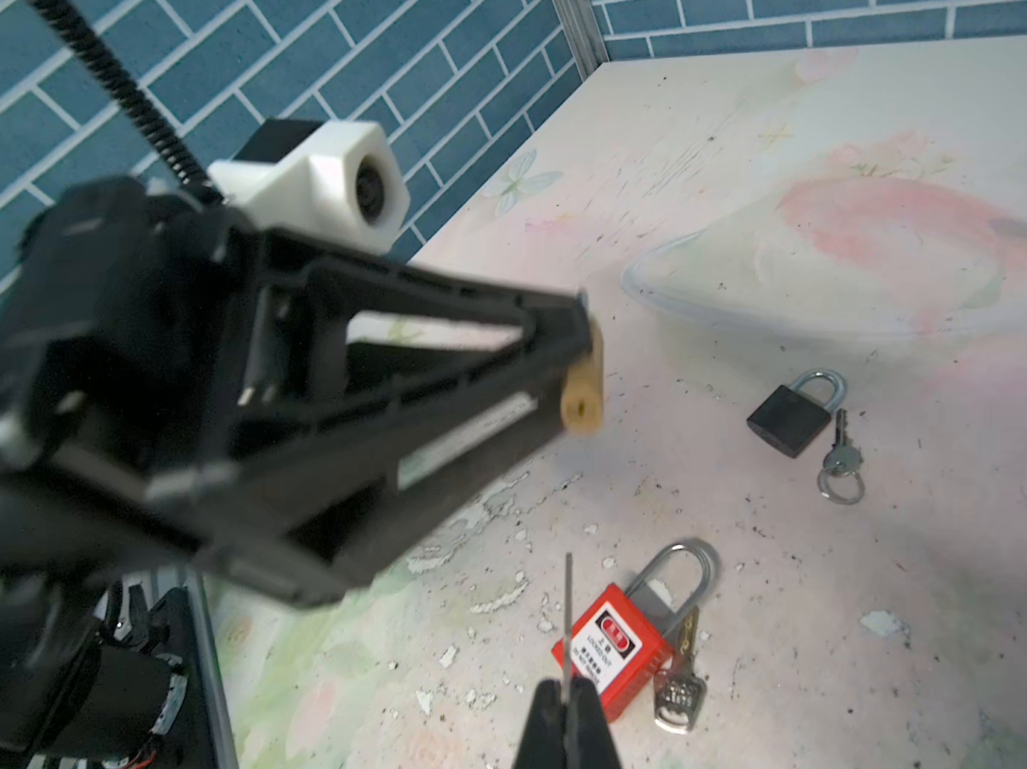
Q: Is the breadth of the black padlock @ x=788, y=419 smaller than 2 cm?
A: No
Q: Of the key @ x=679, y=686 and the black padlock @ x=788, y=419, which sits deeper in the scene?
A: The black padlock
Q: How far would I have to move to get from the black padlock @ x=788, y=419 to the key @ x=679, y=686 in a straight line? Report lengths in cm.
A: 13.9 cm
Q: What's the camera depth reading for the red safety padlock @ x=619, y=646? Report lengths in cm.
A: 23.8 cm
